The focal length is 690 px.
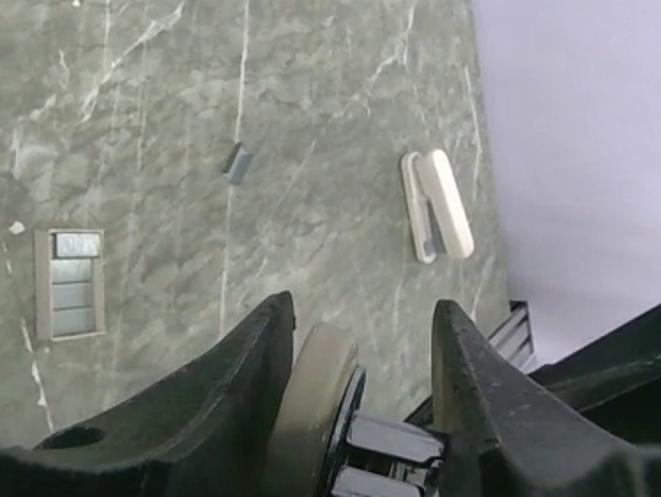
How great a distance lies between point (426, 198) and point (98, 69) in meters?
0.340

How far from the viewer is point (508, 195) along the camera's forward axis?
856mm

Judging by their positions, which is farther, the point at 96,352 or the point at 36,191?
the point at 96,352

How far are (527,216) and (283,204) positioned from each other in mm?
447

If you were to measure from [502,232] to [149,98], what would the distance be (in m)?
0.572

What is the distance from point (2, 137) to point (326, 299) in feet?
0.886

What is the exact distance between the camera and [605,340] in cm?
21.7

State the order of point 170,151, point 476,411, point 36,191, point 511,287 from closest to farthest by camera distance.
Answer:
1. point 476,411
2. point 36,191
3. point 170,151
4. point 511,287

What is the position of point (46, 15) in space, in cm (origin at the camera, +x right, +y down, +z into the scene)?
(-14.1, -11.7, 35.5)

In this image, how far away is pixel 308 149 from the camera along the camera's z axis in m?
0.525

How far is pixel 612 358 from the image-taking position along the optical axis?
0.698 ft

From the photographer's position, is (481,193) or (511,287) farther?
(511,287)

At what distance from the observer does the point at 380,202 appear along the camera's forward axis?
0.607m

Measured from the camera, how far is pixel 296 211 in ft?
1.681

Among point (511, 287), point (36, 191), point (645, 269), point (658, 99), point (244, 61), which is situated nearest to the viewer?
point (36, 191)

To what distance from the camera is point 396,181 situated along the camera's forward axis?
63.1 cm

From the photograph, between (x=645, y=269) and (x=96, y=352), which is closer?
(x=96, y=352)

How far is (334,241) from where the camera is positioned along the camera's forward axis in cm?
55.1

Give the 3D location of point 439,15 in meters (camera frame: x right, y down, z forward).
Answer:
(0.114, -0.245, 0.711)

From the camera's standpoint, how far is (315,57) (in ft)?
1.750

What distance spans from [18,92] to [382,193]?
1.091ft

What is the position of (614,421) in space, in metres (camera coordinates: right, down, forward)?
(0.094, 0.058, 0.224)

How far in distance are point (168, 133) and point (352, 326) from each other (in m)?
0.322
